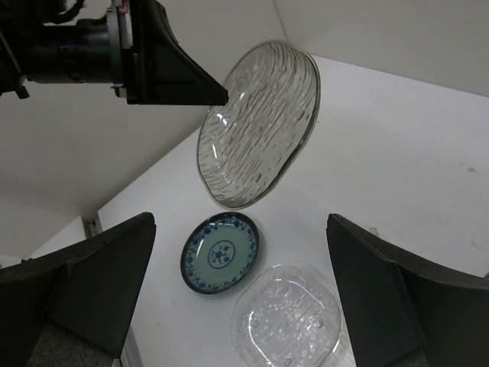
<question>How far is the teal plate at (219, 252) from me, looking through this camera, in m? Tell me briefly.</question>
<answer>The camera is separated from the teal plate at (219, 252) by 0.515 m.</answer>
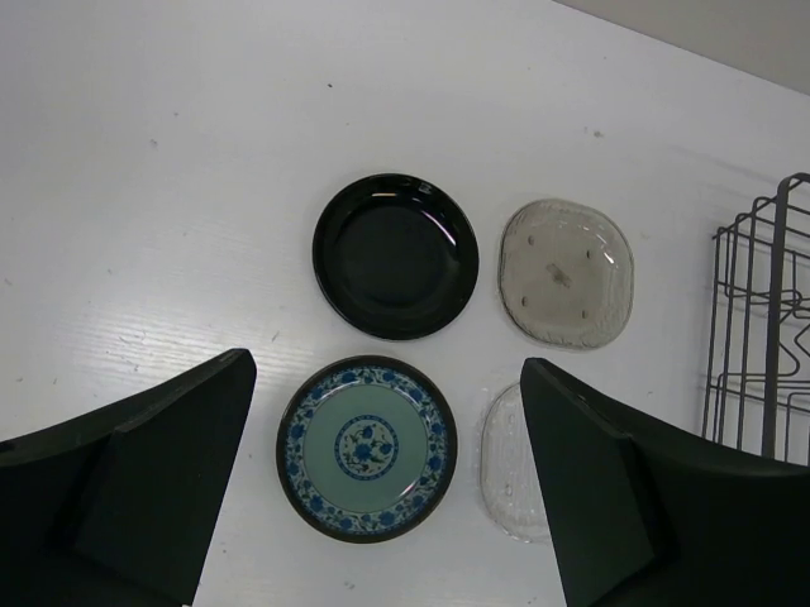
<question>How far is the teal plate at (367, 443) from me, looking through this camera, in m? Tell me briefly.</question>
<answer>The camera is separated from the teal plate at (367, 443) by 0.419 m.</answer>
